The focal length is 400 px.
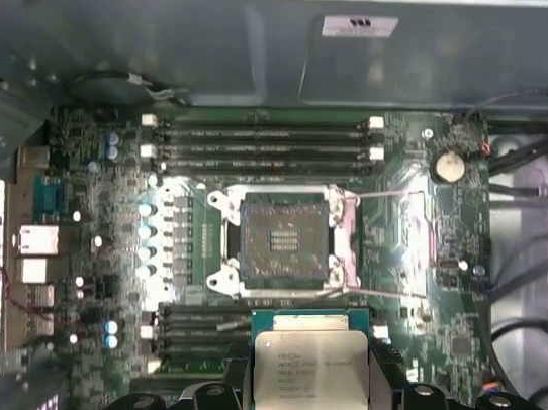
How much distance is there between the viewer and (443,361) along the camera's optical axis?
0.883ft

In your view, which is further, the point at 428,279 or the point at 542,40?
the point at 428,279

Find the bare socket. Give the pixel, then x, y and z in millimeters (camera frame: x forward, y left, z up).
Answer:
(287,239), at (271, -9, -24)

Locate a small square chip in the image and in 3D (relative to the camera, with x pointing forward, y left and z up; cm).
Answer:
(307, 379), at (14.4, -1.2, -6.3)

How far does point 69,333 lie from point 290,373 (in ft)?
0.611

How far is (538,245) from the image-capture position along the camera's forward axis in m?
0.286

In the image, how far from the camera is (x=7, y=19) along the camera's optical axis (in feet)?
0.499

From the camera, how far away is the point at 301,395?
5.68 inches

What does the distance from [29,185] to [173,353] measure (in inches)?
5.62

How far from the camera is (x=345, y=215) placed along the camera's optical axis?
10.60 inches

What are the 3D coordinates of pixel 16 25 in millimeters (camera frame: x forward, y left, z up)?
(159, 101, 70)

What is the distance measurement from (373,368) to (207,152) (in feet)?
0.609

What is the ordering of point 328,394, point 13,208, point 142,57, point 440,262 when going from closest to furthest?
point 328,394 < point 142,57 < point 13,208 < point 440,262

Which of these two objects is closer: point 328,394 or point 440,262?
point 328,394

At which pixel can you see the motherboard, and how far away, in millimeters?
(425, 294), 272 millimeters

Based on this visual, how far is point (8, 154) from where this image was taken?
0.739 ft

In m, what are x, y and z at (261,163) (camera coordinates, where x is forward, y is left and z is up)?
(0.275, 0.008, 0.029)

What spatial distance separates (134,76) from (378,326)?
0.213 meters

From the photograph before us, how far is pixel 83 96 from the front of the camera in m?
0.245

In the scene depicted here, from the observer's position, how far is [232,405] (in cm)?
9.9
